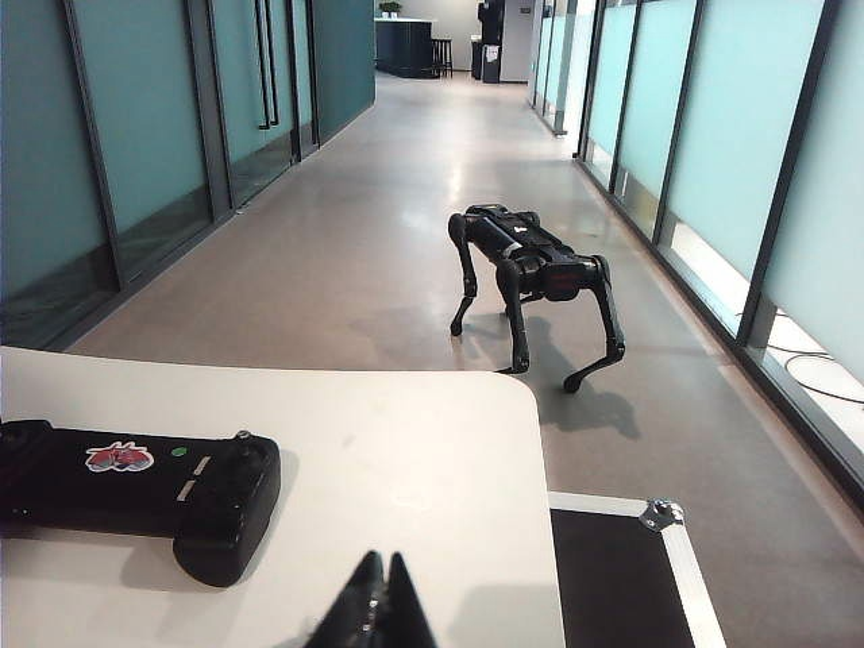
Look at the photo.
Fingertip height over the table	23cm.
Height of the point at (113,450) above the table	3cm.
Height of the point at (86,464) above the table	3cm.
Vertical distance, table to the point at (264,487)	3cm.
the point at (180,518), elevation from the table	3cm.
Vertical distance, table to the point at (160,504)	3cm.
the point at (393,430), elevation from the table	0cm.
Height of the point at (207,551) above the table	3cm.
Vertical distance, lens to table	31cm.
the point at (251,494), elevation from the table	4cm.
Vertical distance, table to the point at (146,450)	3cm.
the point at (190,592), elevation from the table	0cm.
